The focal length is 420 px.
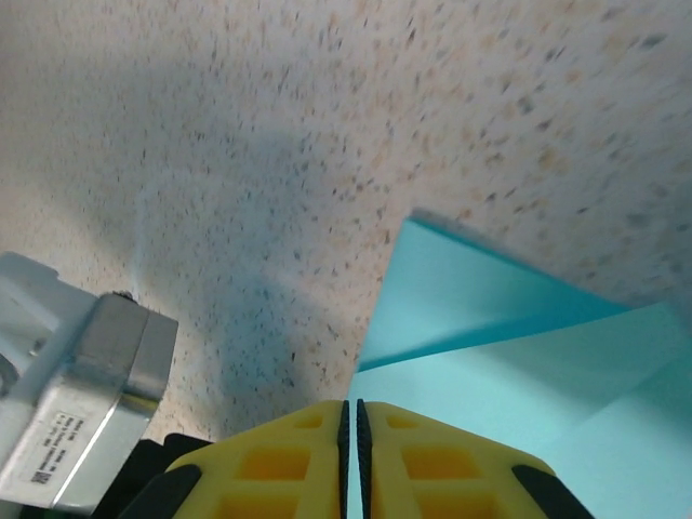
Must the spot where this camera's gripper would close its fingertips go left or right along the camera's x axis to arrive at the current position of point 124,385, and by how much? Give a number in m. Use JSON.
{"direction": "left", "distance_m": 0.054}

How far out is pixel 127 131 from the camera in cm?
26.8

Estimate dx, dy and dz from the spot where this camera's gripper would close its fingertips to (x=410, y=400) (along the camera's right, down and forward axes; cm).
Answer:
(1.9, 1.1, 4.7)

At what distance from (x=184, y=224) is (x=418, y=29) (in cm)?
15.6

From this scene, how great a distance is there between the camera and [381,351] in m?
0.147

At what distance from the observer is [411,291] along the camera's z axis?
137 mm

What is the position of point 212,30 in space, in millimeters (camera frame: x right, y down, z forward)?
(-65, -111, 201)

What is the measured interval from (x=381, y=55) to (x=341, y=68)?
1.8 cm

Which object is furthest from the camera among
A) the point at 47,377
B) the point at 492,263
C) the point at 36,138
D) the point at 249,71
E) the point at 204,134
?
the point at 36,138

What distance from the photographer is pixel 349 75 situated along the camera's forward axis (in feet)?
0.487

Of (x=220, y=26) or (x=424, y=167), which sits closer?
(x=424, y=167)

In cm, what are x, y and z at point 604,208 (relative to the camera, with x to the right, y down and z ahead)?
(6.2, -1.3, 10.0)

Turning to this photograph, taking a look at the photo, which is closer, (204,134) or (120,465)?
(120,465)

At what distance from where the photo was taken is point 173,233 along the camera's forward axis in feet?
0.775

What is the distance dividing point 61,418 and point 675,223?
0.478 feet

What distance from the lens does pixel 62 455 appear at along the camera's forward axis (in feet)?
0.334

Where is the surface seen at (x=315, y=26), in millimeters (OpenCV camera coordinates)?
(-12, -89, 158)

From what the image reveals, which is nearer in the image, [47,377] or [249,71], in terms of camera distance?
[47,377]

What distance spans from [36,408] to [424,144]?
123mm

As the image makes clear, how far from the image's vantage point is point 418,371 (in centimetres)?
13.7

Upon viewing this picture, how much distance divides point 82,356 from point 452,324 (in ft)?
0.322

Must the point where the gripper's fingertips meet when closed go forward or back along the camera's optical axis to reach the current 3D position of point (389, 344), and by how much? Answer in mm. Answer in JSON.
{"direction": "forward", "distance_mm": 51}

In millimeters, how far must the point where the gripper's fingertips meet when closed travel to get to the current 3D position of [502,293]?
55

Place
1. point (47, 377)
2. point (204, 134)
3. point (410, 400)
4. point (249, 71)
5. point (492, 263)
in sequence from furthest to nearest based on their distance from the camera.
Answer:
point (204, 134)
point (249, 71)
point (410, 400)
point (492, 263)
point (47, 377)

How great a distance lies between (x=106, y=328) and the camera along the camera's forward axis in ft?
0.355

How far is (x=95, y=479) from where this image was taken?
0.109 meters

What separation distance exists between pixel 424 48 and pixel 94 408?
133mm
